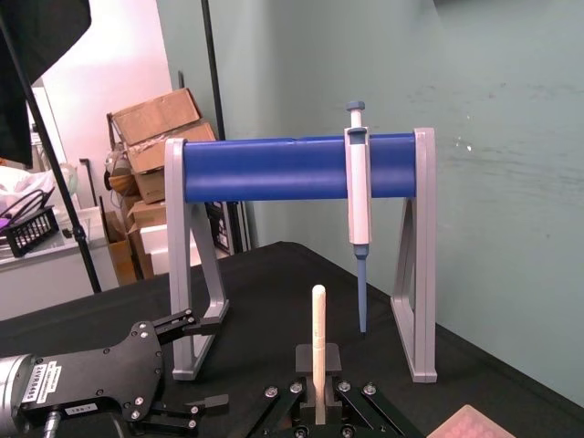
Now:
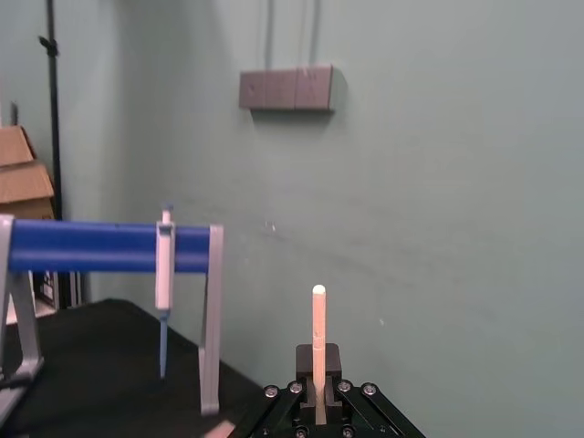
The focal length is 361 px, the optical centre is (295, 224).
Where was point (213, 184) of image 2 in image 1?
[381, 106]
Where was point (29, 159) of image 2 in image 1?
[196, 118]
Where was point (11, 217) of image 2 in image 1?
[181, 140]
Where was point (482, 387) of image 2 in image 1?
out of view
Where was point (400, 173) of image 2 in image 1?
out of view
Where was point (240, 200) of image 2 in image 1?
[419, 118]
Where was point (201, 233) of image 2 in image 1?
[401, 141]
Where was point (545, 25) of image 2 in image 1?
out of view
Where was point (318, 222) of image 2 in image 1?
[545, 128]
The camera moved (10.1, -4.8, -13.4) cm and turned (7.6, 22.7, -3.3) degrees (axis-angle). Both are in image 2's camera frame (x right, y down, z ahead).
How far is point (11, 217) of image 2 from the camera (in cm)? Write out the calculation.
In image 1: (181, 140)
Lens distortion: small
Corrected for the turn = (181, 140) rotated by (-7.6, -22.7, 3.3) degrees = (1, 163)
Disparity in y = 163 - 217 = -54 px
Pixels from centre = 163 - 224 = -61 px
Depth = (focal length · move down - pixels from centre · move ahead) / disparity = (361 · (-4.8) - (-61) · (-13.4)) / (-54) = (-1732.8 - 817.4) / (-54) = -2550.2 / (-54) = 47.2 cm
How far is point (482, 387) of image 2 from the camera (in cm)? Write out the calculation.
In image 1: out of view, so can't triangulate
Estimated depth ≈ 65.1 cm
